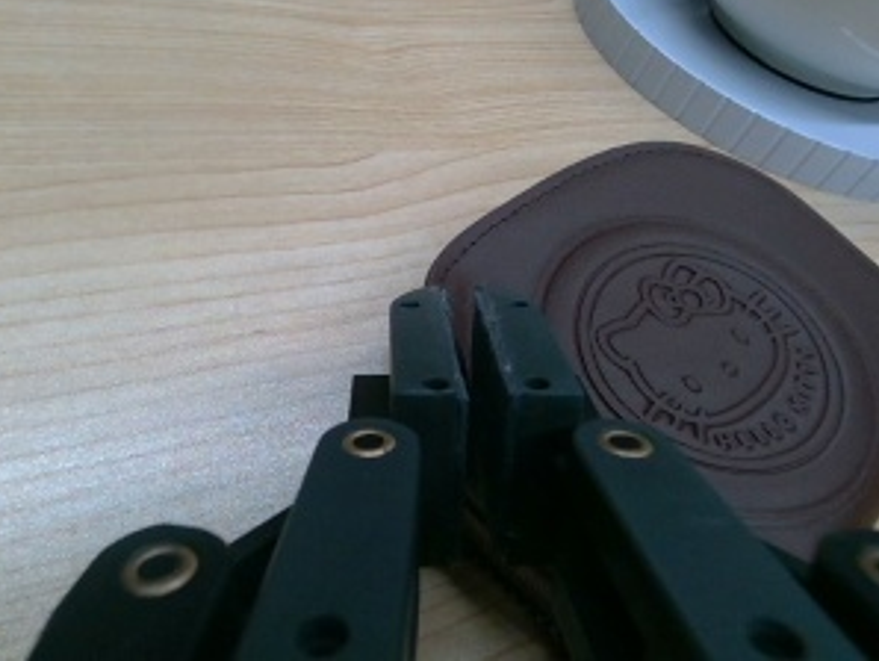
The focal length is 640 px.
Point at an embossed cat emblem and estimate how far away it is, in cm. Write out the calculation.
Location: (712, 358)
Edge pixels: (641, 293), (756, 408)
Apparent size = sqrt((756 - 641)**2 + (408 - 293)**2) = 163 px
Actual size ~ 2.8 cm
Distance from the camera = focal length * actual size / apparent size = 640 * 2.8 / 163 = 11.0 cm
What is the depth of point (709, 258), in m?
0.13
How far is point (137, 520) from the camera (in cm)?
10.4
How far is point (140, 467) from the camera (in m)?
0.11
